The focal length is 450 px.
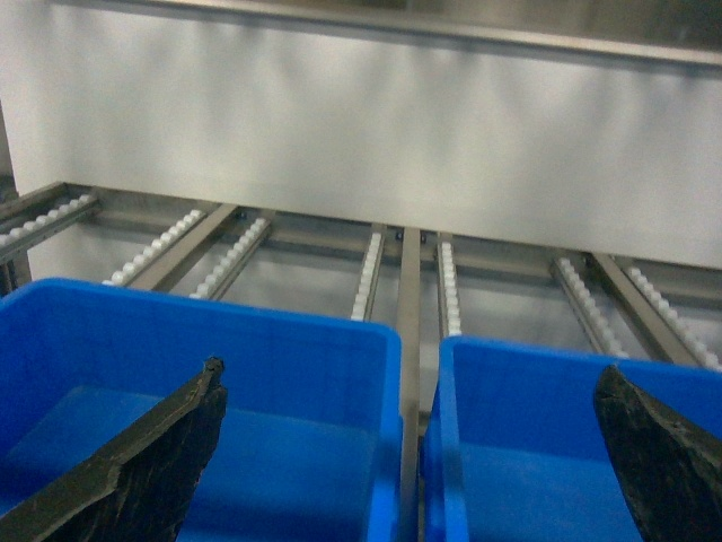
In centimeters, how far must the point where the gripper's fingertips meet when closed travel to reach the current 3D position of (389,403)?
31.1

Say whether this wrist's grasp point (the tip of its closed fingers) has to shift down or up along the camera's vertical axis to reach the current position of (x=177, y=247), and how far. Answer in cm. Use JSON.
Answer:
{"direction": "up", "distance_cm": 9.8}

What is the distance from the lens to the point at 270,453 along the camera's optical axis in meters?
0.523

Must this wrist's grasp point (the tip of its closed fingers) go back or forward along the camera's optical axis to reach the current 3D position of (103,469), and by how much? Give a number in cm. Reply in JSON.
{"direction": "back", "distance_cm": 3.2}

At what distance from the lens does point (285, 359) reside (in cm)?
51.6

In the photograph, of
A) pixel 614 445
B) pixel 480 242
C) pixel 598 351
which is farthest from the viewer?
pixel 480 242

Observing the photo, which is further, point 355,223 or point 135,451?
point 355,223

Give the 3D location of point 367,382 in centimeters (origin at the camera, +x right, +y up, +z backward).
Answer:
(0.0, -10.9, -51.8)

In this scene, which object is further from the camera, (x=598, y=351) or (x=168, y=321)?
(x=598, y=351)

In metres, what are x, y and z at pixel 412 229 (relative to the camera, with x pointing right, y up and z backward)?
(0.102, 0.128, -1.044)

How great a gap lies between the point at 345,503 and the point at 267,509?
81 millimetres

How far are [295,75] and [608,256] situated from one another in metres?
0.801

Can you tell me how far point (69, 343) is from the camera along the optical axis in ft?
1.794

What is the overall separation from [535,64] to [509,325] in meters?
0.574

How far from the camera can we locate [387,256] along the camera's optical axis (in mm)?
1029

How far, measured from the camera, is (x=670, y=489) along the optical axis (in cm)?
7.8

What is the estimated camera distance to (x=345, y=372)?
0.514 meters

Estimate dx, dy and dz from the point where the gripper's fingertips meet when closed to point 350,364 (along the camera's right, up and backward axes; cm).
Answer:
(-2.8, -6.4, -40.6)

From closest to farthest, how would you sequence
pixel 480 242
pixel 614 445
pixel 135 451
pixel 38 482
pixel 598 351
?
1. pixel 135 451
2. pixel 614 445
3. pixel 38 482
4. pixel 598 351
5. pixel 480 242

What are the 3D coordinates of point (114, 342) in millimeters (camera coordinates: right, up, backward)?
(-297, -67, -537)

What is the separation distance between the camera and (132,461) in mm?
70

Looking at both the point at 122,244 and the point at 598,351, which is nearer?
the point at 598,351

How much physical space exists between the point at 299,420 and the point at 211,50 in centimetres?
82.2

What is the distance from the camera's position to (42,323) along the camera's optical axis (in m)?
0.517

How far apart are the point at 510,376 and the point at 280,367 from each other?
256mm

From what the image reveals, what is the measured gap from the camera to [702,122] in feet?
3.000

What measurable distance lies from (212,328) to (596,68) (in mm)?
881
